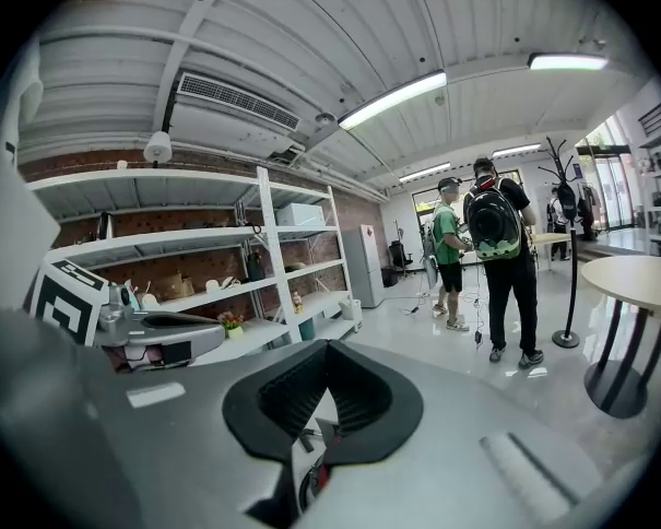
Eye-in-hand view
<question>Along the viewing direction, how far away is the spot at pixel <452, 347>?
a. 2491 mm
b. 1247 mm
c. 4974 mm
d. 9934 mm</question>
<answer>b. 1247 mm</answer>
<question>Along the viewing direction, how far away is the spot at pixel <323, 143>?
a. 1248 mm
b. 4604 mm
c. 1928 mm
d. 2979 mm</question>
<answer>c. 1928 mm</answer>
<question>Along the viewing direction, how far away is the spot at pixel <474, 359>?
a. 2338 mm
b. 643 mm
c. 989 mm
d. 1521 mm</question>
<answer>c. 989 mm</answer>
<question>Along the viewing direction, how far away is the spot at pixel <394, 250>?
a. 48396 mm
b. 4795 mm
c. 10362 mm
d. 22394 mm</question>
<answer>b. 4795 mm</answer>
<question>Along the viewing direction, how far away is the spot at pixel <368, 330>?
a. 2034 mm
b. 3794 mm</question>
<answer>a. 2034 mm</answer>
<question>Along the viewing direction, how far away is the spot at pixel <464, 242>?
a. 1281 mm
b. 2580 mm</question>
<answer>a. 1281 mm</answer>
